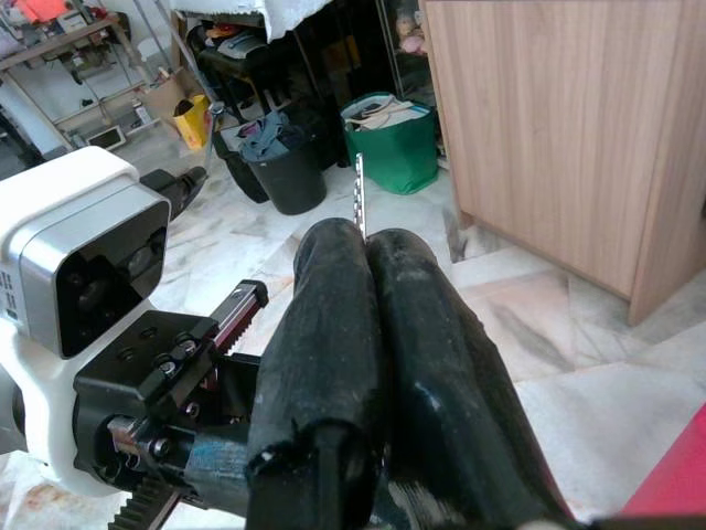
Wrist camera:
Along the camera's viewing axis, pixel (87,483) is 14.7 centimeters out.
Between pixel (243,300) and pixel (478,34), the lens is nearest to pixel (243,300).
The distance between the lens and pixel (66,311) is 12.3 centimeters.
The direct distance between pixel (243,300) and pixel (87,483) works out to 8.0 centimeters.
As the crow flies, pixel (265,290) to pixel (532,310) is 103.2 centimeters.
